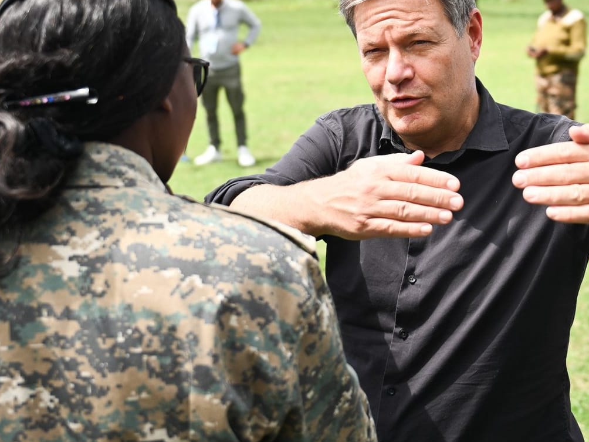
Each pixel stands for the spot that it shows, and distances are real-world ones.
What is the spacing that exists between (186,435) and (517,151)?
4.08ft

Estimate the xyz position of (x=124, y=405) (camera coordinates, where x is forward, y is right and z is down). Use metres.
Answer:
(1.37, -0.25, 0.27)

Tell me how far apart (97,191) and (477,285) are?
1.07m

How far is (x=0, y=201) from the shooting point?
135 cm

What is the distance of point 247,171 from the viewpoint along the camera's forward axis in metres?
11.5

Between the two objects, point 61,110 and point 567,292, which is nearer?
point 61,110

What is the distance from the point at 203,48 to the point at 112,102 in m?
10.6

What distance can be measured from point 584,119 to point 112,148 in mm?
13794

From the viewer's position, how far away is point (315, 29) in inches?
1132

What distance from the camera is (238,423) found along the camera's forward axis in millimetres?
1416

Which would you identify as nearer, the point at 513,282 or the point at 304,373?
the point at 304,373

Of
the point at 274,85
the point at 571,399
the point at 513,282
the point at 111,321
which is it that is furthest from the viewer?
the point at 274,85

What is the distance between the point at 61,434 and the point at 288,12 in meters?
32.7

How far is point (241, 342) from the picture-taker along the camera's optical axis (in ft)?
4.57

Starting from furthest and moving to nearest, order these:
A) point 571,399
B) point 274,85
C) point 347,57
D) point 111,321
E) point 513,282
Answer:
point 347,57
point 274,85
point 571,399
point 513,282
point 111,321

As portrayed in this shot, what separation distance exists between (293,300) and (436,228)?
3.02ft

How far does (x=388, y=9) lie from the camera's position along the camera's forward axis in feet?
7.40

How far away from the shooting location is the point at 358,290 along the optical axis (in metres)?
2.30

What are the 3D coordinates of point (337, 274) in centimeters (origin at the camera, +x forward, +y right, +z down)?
(235, 11, 13)

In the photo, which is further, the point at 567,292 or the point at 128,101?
the point at 567,292

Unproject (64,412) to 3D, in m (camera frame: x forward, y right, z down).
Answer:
(1.38, -0.33, 0.28)

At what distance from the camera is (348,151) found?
2.44 meters

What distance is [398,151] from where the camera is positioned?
7.83ft
